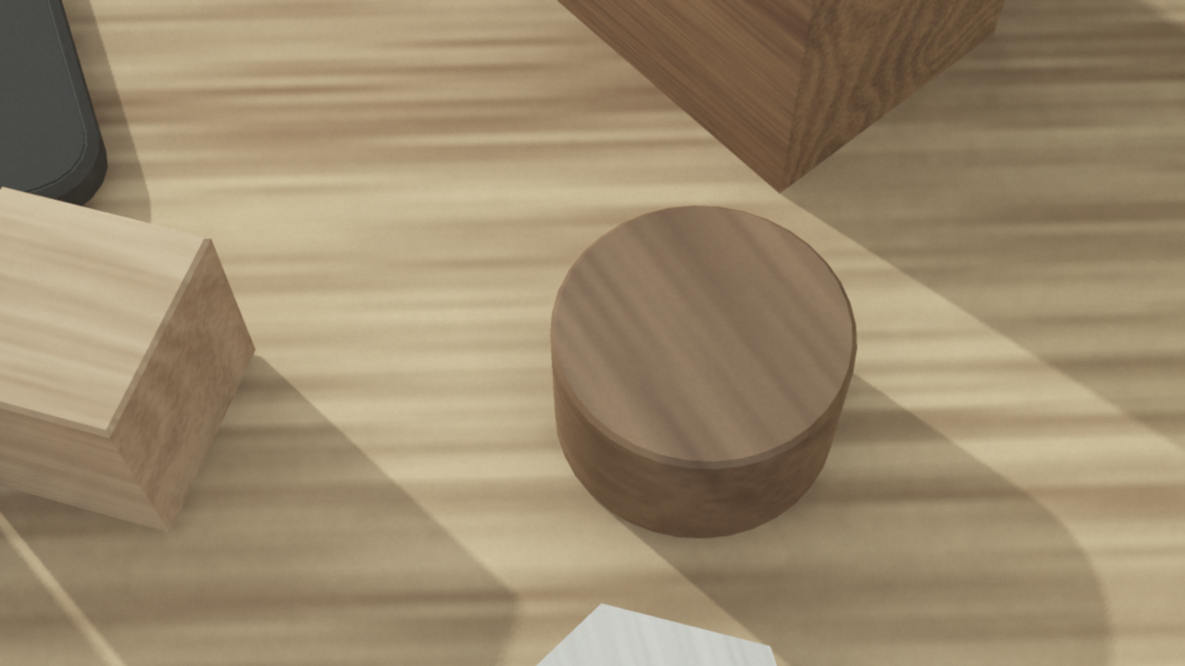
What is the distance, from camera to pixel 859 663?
210 mm

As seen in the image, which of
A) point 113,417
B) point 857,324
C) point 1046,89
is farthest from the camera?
point 1046,89

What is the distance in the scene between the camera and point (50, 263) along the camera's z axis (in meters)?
0.21

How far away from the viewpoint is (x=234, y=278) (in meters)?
0.24

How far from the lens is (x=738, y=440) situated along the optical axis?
0.656ft

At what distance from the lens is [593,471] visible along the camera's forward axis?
0.21 m

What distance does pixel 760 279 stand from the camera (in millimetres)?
213

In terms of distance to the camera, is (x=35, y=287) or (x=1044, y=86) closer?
(x=35, y=287)

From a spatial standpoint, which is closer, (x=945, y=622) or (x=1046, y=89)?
(x=945, y=622)

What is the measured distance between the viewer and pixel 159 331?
201 mm

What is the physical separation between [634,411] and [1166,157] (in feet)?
0.37

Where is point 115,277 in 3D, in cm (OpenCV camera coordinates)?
(-6.5, -0.8, 20.5)

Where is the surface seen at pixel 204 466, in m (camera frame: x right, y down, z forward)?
(-0.059, 0.020, 0.226)

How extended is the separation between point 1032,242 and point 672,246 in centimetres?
6.8

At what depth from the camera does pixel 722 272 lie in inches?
8.41

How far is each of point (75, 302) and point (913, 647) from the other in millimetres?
126
